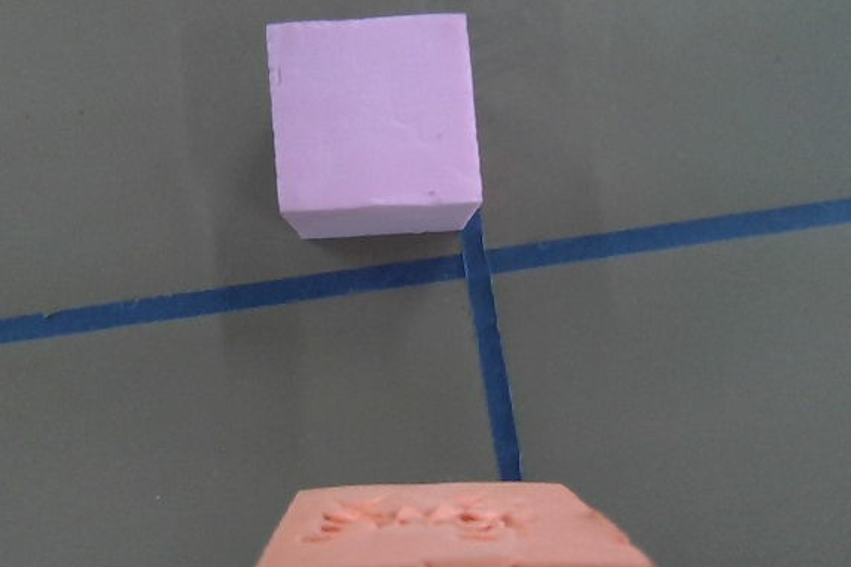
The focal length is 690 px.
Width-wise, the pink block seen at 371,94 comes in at 6.1 cm.
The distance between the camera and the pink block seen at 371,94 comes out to 21.3 cm.
